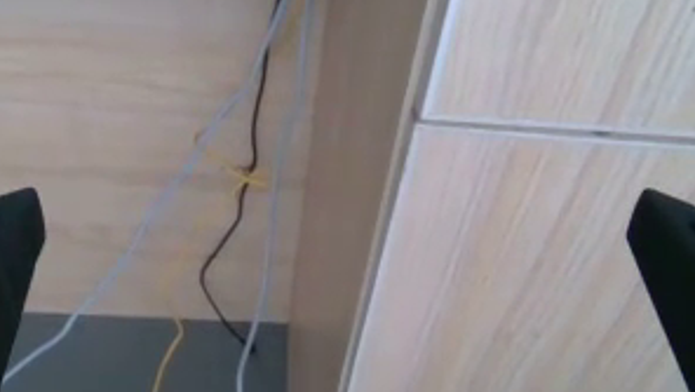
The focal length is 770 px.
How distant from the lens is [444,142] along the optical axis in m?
0.404

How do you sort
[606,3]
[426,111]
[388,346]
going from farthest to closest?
[388,346] > [426,111] > [606,3]

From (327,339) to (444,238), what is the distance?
0.232 m

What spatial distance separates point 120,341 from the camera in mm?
1224

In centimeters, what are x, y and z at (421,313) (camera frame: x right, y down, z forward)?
(4.6, 7.5, 49.8)

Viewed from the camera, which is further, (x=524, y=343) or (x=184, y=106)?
(x=184, y=106)

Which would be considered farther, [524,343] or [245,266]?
[245,266]

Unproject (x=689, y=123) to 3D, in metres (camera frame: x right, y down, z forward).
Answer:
(0.161, -0.032, 0.402)

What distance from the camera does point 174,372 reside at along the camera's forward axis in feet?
3.922

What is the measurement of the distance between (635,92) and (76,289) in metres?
1.014

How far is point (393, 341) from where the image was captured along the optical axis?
1.691 feet

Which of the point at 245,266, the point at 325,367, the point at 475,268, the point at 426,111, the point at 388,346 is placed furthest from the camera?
the point at 245,266

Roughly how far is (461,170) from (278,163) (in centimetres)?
65.7

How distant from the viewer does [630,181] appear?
1.393 feet

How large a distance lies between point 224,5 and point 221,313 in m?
0.534

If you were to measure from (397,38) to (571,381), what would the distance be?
0.271 m

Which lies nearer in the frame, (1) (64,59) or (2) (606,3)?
(2) (606,3)

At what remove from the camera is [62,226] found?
3.724 ft

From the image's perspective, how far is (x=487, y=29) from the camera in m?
0.362

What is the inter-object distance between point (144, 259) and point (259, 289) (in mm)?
179

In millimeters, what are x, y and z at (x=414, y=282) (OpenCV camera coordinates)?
(39, 54, 477)

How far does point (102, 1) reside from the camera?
2.987 ft

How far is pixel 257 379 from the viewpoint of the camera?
3.957ft
